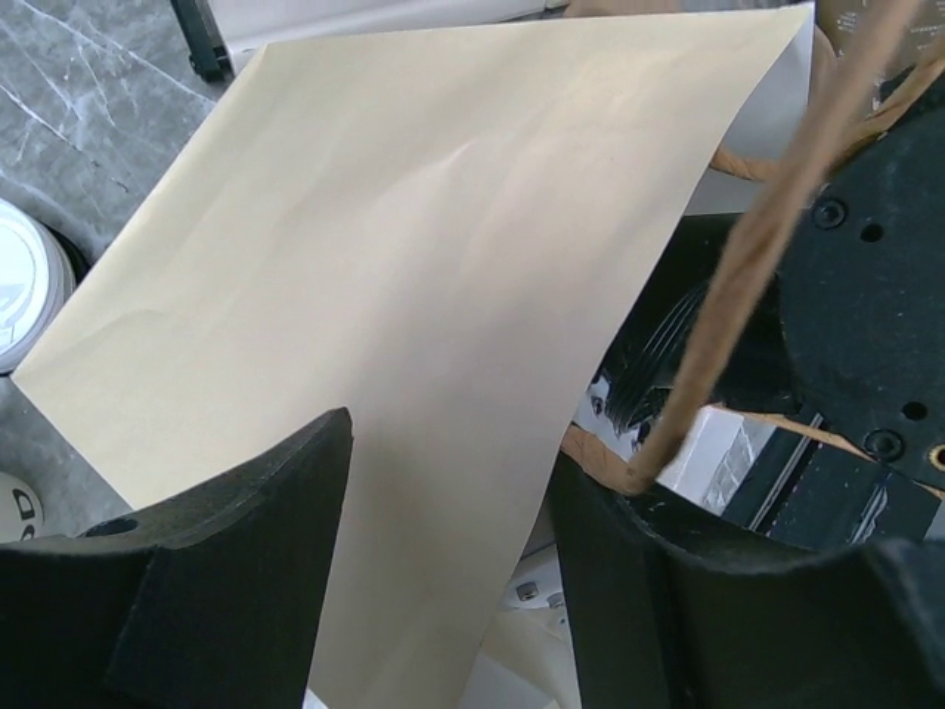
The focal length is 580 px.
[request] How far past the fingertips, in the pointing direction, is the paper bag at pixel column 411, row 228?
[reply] approx. 6.4 cm
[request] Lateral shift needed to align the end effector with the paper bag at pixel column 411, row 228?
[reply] 1.3 cm to the left
